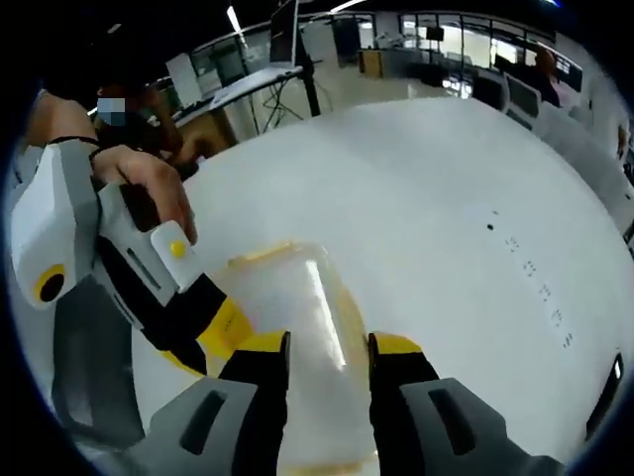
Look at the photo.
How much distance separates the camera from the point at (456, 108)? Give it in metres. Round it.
0.48 metres

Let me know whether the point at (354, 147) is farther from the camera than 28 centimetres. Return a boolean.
true

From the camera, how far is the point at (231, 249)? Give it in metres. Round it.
0.28 metres

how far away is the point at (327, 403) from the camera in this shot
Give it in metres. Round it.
0.15 metres

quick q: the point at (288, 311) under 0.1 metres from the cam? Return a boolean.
false

